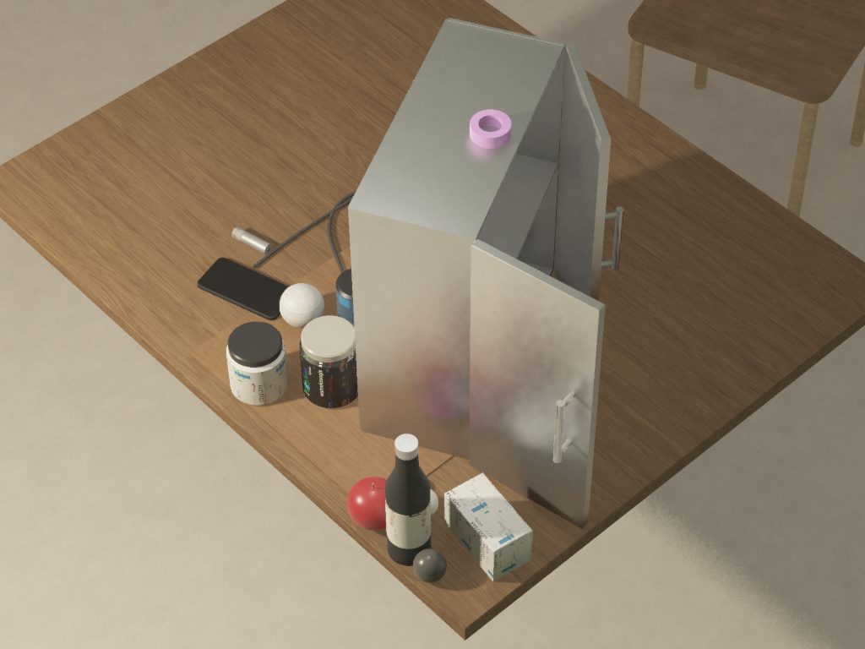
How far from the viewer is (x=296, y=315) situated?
312.7cm

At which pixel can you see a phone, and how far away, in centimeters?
(243,287), 321.5 centimeters

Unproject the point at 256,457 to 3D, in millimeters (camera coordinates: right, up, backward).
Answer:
(-343, -259, -4145)

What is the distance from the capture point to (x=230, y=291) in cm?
321.0

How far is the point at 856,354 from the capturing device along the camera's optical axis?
4308mm

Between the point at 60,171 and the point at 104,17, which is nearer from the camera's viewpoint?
the point at 60,171

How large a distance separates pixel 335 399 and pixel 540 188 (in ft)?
1.375

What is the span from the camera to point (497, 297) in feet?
8.845

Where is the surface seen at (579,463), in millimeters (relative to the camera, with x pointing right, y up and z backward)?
(195, -184, -2821)

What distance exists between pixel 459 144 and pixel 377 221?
0.550ft

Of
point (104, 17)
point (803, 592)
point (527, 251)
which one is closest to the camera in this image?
point (527, 251)

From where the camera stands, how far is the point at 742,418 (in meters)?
3.077

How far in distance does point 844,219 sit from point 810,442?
0.624 m

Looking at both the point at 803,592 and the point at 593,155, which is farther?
the point at 803,592

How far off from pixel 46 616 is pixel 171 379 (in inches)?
23.36

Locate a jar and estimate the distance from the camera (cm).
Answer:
(257, 363), 300.3 cm

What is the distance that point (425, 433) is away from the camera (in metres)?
2.995

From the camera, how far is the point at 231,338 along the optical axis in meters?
3.028

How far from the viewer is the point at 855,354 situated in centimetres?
430.8
